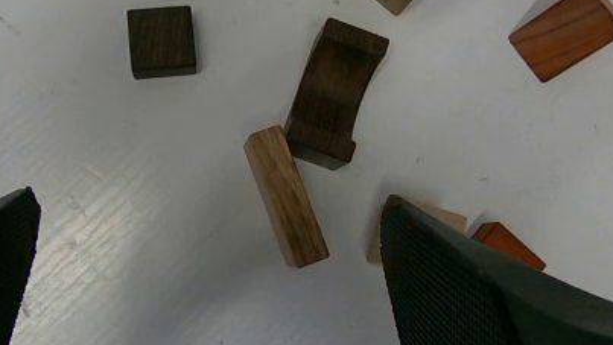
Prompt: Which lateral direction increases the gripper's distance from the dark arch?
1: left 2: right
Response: 1

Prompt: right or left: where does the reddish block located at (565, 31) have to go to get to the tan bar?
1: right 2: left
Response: 2

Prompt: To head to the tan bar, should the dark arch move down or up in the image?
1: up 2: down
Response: 2

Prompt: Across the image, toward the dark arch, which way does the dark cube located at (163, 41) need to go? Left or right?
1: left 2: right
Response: 2

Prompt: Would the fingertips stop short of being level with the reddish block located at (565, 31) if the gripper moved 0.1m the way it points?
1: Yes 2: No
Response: 1

